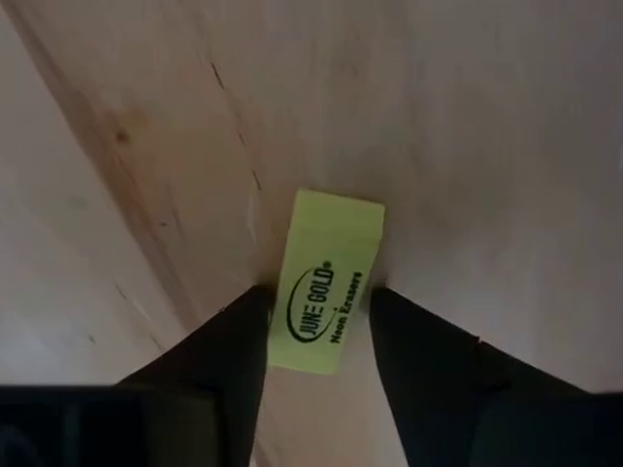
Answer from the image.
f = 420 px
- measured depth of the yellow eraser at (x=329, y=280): 10 centimeters
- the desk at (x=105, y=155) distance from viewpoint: 9 centimeters
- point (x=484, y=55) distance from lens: 8 centimeters
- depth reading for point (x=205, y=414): 5 centimeters
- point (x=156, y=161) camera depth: 9 centimeters
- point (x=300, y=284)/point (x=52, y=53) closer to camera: Point (x=52, y=53)
